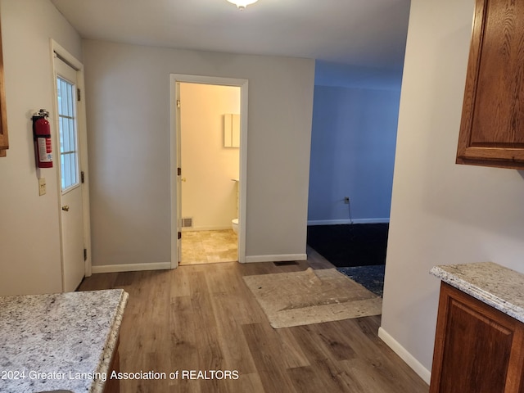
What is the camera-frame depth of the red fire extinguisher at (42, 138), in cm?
208.8
